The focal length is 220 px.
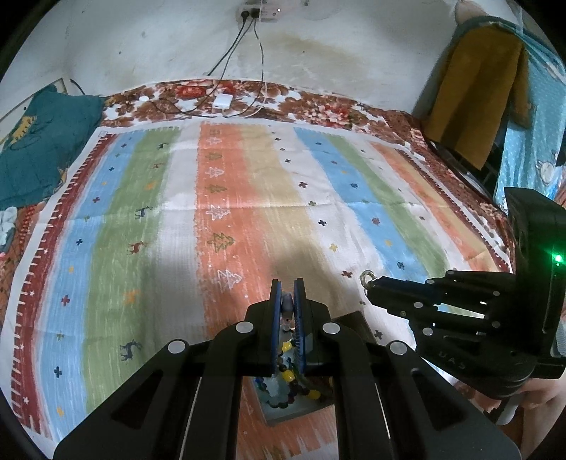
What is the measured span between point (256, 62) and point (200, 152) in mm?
644

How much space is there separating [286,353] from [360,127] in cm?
98.2

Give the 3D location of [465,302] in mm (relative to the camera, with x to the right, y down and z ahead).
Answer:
(145, 56, 126)

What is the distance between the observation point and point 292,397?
0.199 metres

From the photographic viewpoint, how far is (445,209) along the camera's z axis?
0.624 metres

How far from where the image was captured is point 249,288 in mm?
291

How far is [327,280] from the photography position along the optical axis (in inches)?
12.99

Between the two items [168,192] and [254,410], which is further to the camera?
[168,192]

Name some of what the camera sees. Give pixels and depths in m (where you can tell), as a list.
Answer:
- thin gold wire rings [366,275]
- grey rectangular jewelry tray [300,410]: 0.189 m
- pale pastel bead bracelet [286,303]
- striped woven cloth [248,212]: 0.390 m

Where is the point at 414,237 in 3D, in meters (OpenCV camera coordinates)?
(0.305, 0.010, 0.457)

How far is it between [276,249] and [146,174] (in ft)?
1.109

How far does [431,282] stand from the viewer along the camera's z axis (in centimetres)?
14.6

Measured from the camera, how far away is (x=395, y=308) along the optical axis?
141mm

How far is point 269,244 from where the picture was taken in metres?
0.352

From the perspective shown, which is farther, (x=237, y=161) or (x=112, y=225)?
(x=237, y=161)

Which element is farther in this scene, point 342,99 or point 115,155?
point 342,99

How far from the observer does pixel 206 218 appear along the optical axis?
35.8 cm

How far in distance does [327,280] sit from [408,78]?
135.3cm
